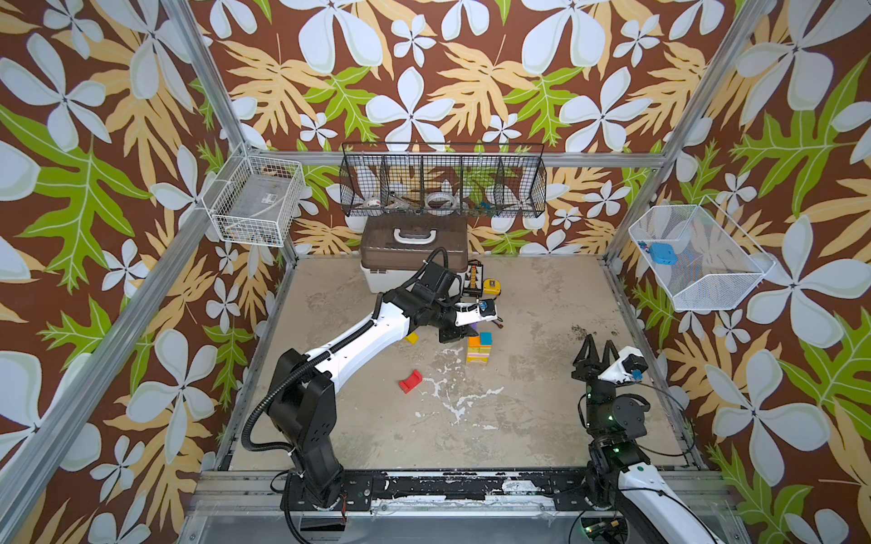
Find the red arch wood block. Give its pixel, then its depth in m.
(407, 386), 0.898 m
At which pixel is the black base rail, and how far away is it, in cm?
(376, 488), 76.7 cm
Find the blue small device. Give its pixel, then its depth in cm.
(662, 253), 87.4 cm
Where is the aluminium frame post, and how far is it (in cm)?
(618, 240), 119.4 cm
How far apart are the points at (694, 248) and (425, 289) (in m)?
0.732
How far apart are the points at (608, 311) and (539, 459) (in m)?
0.540
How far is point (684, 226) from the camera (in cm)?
88.7
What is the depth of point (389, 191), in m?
1.015
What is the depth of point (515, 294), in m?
1.118
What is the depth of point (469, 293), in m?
1.112
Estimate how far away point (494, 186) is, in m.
1.004
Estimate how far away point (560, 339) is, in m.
1.017
